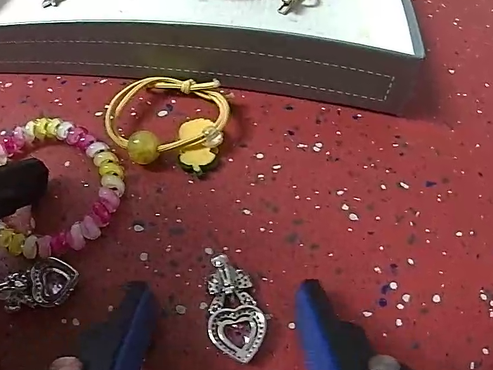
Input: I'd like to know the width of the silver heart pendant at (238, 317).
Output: Roughly 1.9 centimeters.
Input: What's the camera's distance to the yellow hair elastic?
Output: Roughly 15.1 centimeters.
